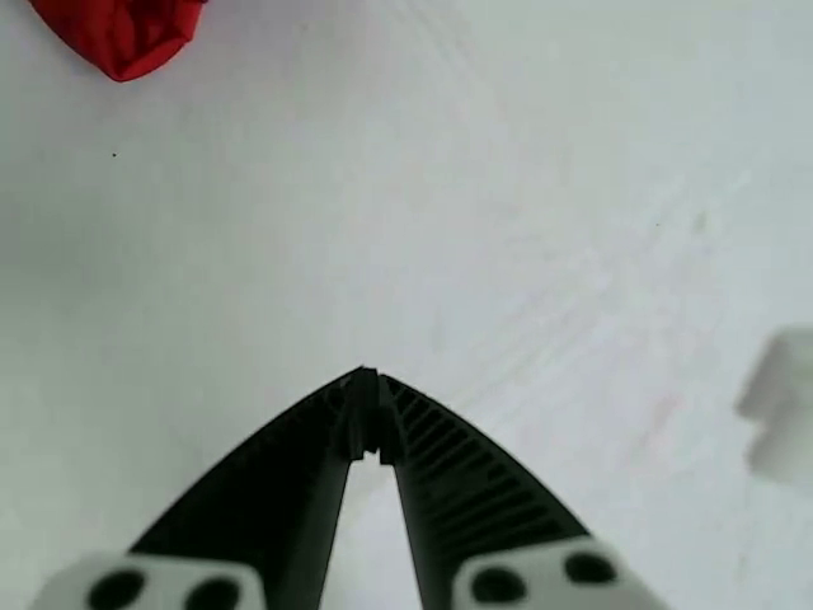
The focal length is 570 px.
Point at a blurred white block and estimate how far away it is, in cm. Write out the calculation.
Pixel: (779, 406)
Edge pixels: (774, 336), (774, 481)
Size in pixels = 481 − 336 = 145 px
Real size ≈ 6.3 cm
Depth = focal length × real size ÷ size in pixels = 570 × 6.3 ÷ 145 = 24.8 cm
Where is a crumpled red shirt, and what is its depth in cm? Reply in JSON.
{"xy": [121, 33], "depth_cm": 18.8}
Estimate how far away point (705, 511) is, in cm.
24.4
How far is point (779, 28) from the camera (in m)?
0.217
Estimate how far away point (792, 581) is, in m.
0.252
